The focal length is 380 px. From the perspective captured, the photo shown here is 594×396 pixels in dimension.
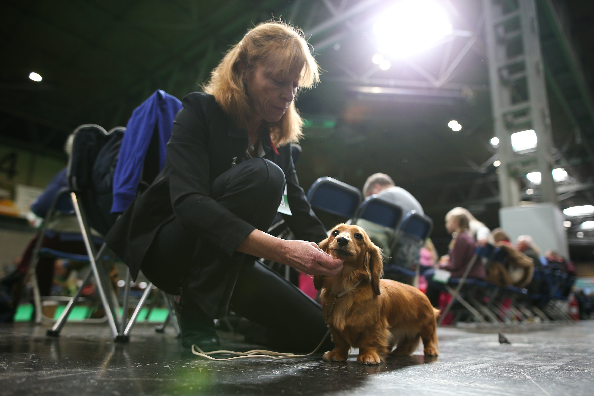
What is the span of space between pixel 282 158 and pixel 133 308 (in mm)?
4195

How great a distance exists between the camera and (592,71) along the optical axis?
11.0 m

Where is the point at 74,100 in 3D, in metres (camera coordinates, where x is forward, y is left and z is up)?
(9.34, 5.50, 2.40)

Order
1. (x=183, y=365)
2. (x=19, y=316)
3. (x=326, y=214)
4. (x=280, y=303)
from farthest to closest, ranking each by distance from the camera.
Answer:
(x=19, y=316), (x=326, y=214), (x=280, y=303), (x=183, y=365)

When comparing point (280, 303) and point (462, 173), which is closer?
point (280, 303)

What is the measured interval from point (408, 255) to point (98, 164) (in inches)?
83.3

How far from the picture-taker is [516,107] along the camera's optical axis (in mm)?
6488

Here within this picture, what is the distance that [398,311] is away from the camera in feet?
4.44

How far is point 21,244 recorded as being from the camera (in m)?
10.1

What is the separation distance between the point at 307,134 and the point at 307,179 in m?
0.46

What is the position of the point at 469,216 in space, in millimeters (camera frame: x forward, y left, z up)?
(5012, -2290, -240)

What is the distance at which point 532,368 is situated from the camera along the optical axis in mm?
1144

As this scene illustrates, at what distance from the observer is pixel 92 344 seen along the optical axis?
1431 millimetres

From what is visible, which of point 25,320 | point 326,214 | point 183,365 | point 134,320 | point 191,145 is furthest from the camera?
point 25,320

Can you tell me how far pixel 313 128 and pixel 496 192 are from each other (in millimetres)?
9769

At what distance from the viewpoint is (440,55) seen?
308 inches

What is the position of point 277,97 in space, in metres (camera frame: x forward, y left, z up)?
(1.29, 0.07, 0.34)

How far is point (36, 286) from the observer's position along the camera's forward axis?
2.73 metres

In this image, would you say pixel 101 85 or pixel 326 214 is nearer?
pixel 326 214

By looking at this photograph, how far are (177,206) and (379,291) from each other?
67cm

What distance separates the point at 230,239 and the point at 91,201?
1297 millimetres

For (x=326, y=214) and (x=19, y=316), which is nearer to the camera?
(x=326, y=214)

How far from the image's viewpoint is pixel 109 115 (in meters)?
9.60
